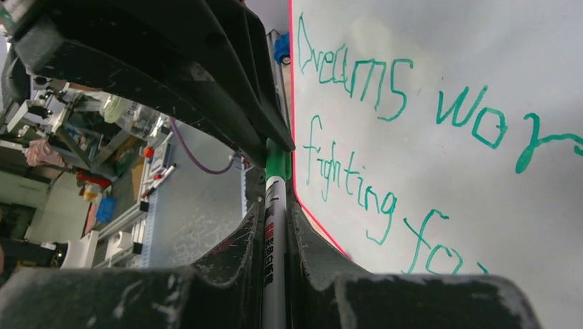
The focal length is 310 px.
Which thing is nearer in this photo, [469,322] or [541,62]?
[469,322]

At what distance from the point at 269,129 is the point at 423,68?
0.117 metres

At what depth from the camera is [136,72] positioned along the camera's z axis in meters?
0.124

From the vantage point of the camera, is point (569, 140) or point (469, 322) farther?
point (569, 140)

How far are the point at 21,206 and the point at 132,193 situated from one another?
9.819ft

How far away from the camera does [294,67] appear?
14.30 inches

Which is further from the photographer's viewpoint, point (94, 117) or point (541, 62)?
point (94, 117)

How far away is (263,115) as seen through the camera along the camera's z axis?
160 mm

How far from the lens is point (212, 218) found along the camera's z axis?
0.631 m

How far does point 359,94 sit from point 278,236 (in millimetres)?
192

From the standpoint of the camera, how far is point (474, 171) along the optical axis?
0.195 m

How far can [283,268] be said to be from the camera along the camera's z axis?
0.342 ft

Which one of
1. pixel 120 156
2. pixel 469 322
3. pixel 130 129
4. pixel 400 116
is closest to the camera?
pixel 469 322

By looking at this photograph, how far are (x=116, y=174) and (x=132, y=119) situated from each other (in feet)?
9.843

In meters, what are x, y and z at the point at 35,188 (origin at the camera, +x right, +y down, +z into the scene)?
(-3.923, 0.363, 4.645)

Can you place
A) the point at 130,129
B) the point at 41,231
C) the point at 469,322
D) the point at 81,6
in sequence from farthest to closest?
1. the point at 41,231
2. the point at 130,129
3. the point at 81,6
4. the point at 469,322

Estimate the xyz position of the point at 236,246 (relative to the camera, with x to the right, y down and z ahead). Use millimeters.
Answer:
(-16, 23, 87)

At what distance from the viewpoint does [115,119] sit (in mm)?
932

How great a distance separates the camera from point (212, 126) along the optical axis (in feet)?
0.527

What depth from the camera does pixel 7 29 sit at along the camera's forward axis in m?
0.105

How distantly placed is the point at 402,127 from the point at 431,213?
0.229 ft

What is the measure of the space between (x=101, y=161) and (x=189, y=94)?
4.008 metres

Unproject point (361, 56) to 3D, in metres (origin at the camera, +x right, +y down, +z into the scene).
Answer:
(0.058, -0.090, 0.258)
